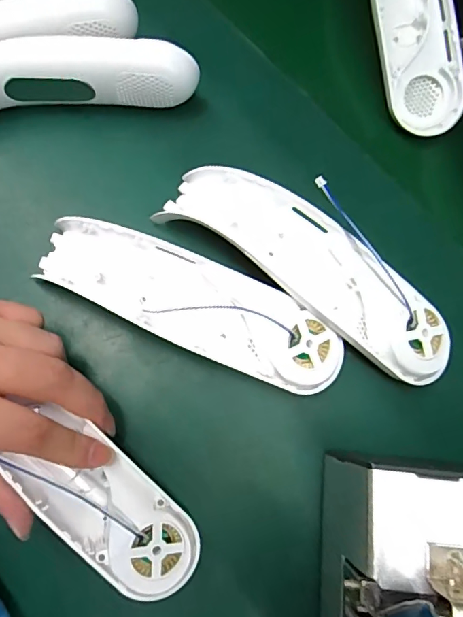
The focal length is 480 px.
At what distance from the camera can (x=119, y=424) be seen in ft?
0.98

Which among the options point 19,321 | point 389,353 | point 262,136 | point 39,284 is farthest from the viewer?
point 262,136

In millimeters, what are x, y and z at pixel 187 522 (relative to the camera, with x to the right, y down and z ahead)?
(-25, 119, 267)

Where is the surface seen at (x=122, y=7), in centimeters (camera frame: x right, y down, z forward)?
(-7.2, -19.7, 30.7)

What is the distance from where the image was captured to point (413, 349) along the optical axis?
0.937 feet

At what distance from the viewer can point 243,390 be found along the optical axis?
0.30 m

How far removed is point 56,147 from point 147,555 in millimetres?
273

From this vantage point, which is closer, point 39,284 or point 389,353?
point 389,353

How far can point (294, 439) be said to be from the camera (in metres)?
0.30

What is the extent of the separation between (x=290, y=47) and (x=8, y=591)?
1.337 feet

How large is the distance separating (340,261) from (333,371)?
66 mm

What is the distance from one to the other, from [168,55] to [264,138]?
3.65 inches

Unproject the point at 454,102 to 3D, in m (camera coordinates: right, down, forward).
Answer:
(0.156, -0.146, 0.353)

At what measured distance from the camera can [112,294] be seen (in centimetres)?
28.0

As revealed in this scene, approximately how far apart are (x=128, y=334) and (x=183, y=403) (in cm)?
5.6

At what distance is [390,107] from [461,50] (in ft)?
0.19

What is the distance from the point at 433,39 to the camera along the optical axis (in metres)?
0.35

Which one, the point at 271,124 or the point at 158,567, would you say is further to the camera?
the point at 271,124

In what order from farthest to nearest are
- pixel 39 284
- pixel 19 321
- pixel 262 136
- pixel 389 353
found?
pixel 262 136 → pixel 39 284 → pixel 389 353 → pixel 19 321

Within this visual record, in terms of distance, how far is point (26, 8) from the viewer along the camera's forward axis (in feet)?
0.96

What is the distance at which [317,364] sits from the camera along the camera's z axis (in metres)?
0.29

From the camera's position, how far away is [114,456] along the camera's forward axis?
25.4cm

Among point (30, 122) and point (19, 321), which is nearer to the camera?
point (19, 321)
